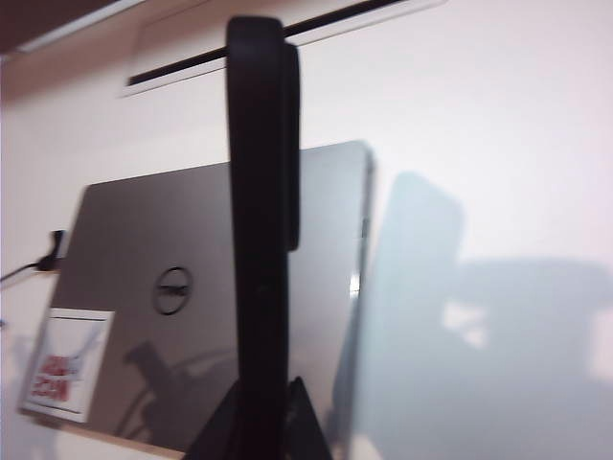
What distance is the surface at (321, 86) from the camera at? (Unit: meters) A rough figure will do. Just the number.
0.38

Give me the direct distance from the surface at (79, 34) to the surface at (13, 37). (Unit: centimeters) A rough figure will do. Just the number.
12

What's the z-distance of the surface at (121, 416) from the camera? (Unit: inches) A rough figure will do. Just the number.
13

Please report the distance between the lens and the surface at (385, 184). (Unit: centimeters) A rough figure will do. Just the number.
32

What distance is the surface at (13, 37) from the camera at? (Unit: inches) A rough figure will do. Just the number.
27

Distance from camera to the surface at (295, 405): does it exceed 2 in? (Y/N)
Y.

